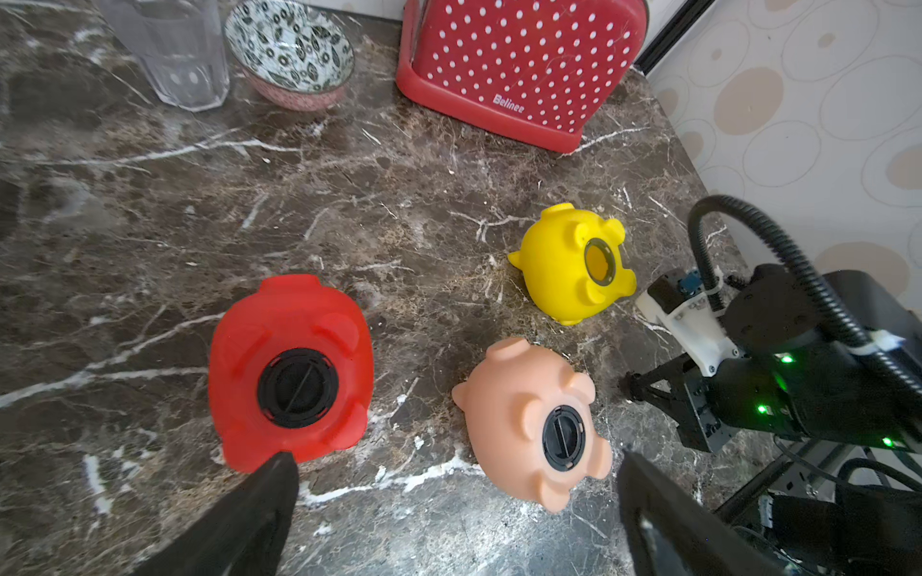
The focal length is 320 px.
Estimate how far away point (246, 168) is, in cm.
32.3
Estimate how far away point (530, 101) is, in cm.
41.3
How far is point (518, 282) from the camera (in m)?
0.40
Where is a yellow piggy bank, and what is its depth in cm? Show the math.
Location: (568, 258)
Edges: (526, 285), (624, 232)
Size in pixels = √((624 - 526)² + (285 - 232)²) = 111 px
Real size ≈ 11.2 cm
Distance from the camera = focal length × real size / size in pixels = 320 × 11.2 / 111 = 32.3 cm
